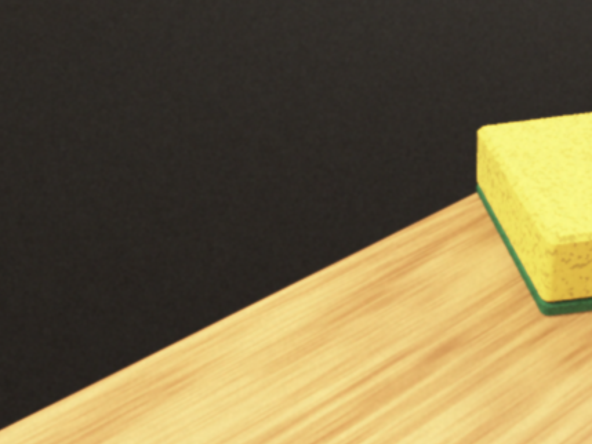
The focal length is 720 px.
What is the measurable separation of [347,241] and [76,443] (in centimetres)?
59.5

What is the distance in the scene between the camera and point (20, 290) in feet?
2.030

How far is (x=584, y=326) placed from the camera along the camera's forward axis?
25.6 centimetres

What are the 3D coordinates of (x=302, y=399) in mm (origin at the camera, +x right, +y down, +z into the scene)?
(2, 59, 243)

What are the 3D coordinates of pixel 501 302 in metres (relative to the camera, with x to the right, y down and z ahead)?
(0.078, 0.030, 0.272)

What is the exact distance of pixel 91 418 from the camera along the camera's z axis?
0.247m

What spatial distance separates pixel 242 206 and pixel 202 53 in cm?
16.3

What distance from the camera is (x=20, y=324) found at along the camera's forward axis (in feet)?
2.076

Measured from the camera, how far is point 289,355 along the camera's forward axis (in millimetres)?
261

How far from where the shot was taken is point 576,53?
2.972 ft

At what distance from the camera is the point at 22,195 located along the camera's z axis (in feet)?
1.919

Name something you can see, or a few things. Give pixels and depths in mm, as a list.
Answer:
- sponge (591,215): 252 mm

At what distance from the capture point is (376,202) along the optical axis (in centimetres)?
81.6
